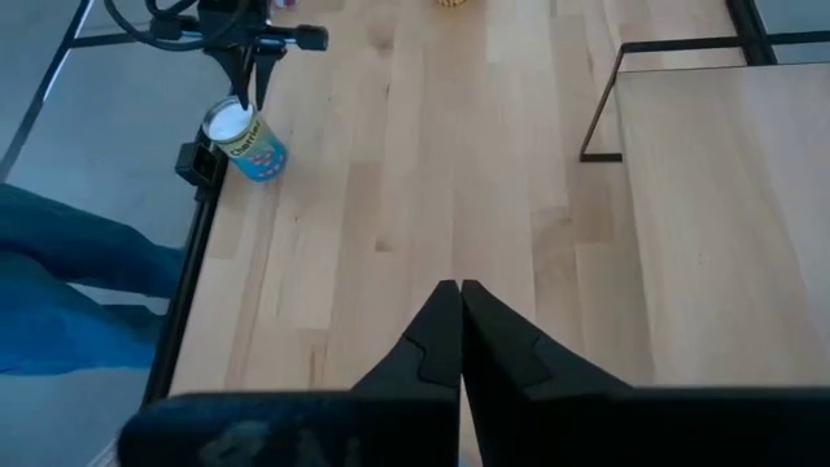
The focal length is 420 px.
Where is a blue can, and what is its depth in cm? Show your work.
Position in the image: (235, 127)
Edge pixels: (215, 105), (280, 173)
Size in the image = sqrt((280 - 215)^2 + (173 - 105)^2) = 94 px
True size ≈ 11.7 cm
Depth = focal length * true size / size in the image = 420 * 11.7 / 94 = 52.3 cm
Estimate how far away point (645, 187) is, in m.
0.343
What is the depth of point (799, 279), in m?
0.297
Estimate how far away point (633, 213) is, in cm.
33.6
